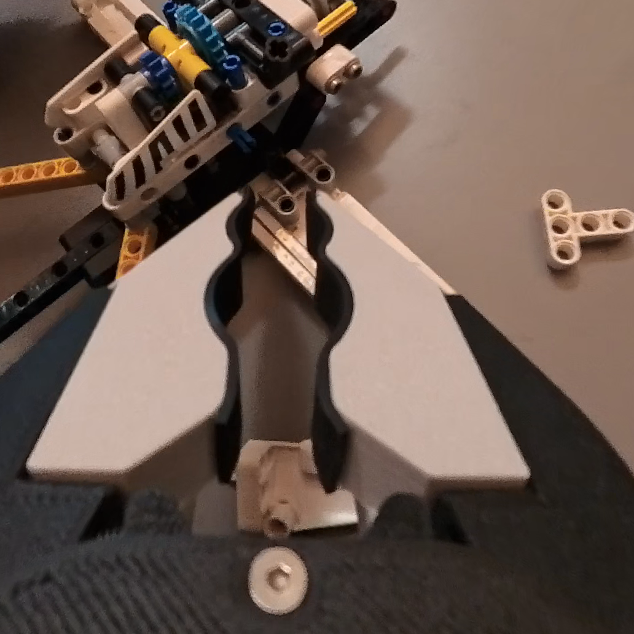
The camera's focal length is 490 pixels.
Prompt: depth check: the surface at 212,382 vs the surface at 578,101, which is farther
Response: the surface at 578,101

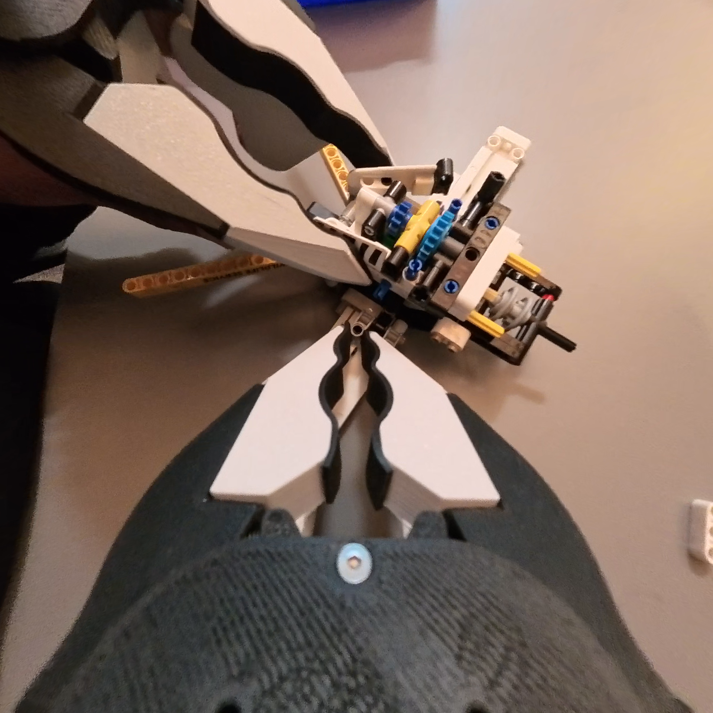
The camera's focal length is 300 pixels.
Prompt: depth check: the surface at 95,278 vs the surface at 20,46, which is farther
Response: the surface at 95,278

